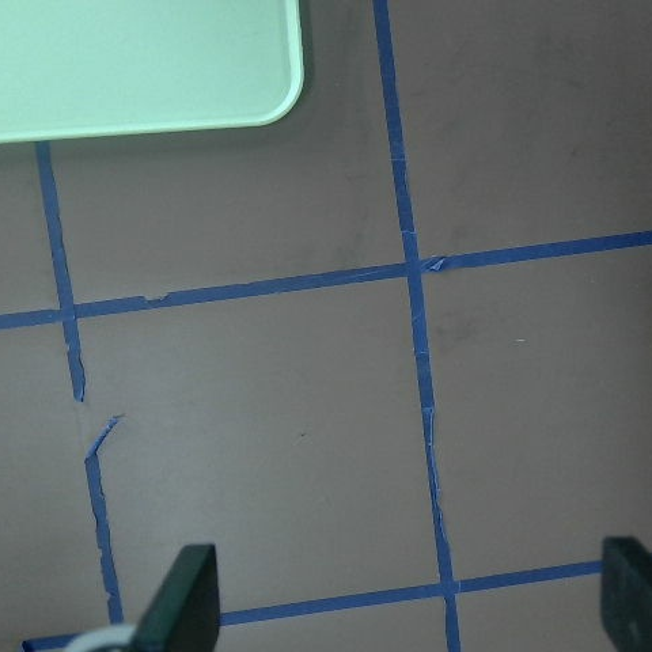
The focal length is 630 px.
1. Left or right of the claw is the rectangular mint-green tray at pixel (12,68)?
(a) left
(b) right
(a)
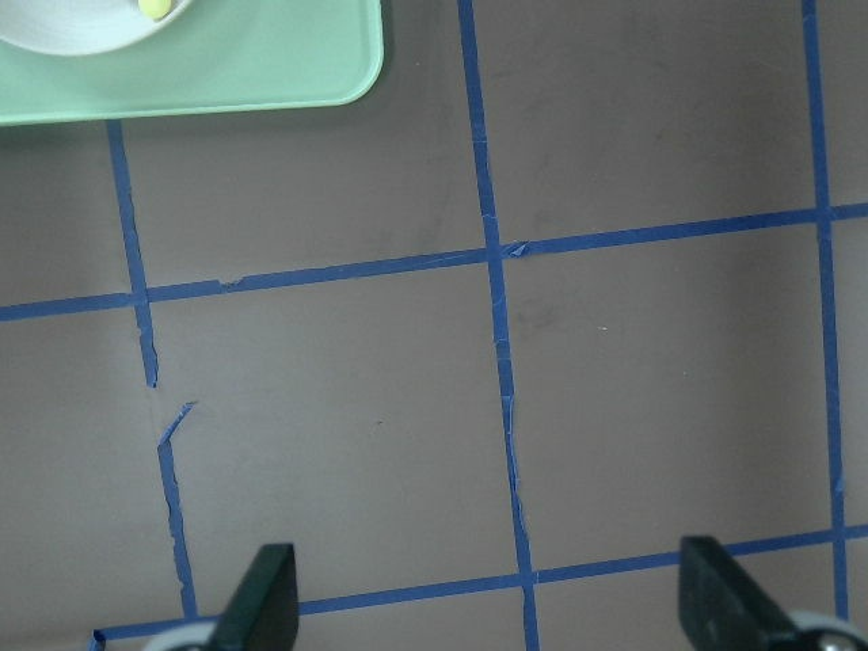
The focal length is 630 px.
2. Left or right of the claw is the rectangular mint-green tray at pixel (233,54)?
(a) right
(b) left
(b)
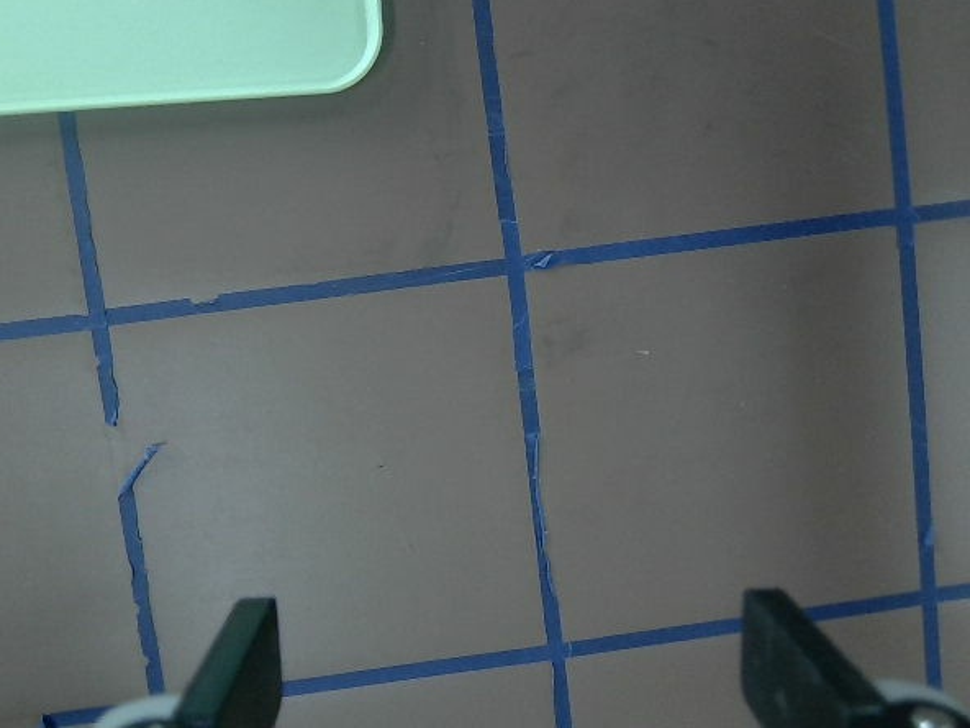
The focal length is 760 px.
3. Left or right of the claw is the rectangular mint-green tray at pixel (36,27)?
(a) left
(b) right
(a)
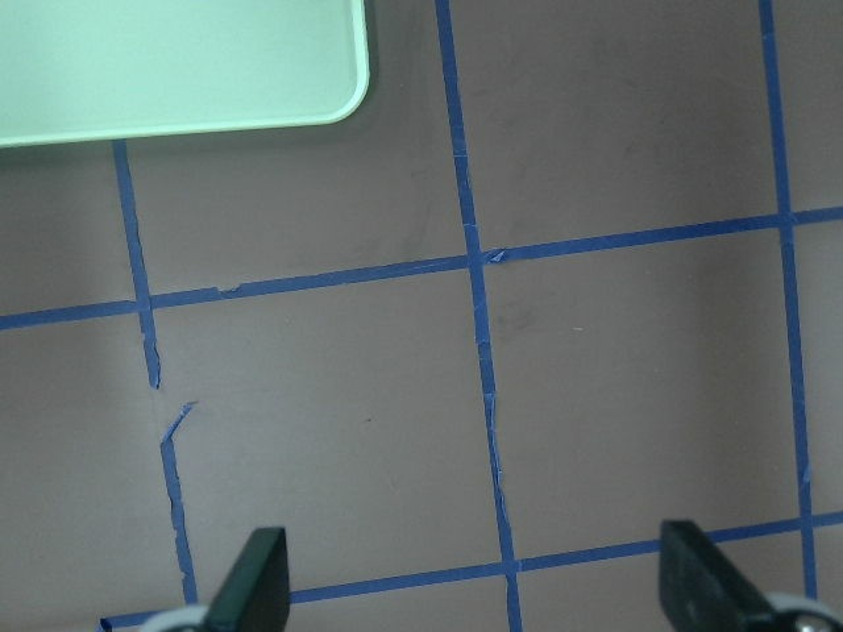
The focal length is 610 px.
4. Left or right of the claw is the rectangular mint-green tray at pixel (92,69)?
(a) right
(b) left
(b)
